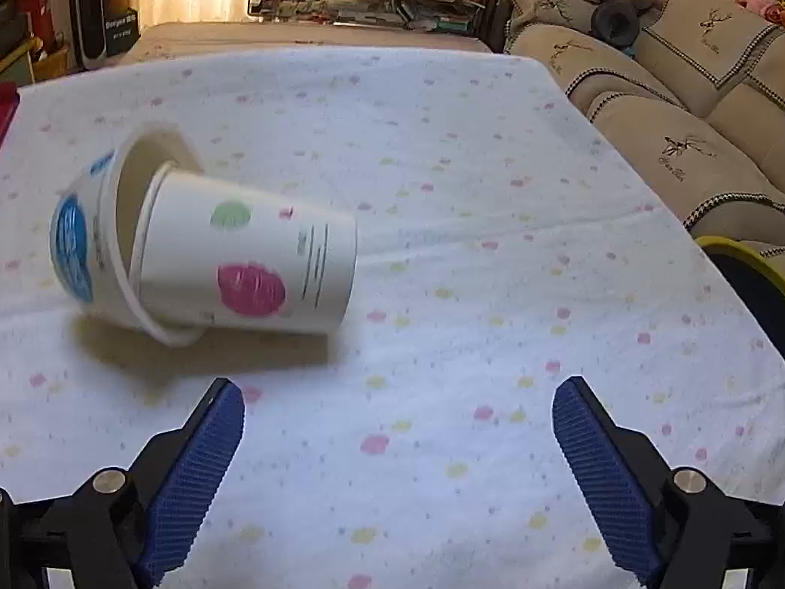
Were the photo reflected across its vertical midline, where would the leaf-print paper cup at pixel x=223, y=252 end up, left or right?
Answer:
right
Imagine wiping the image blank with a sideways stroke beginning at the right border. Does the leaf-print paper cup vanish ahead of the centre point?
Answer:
no
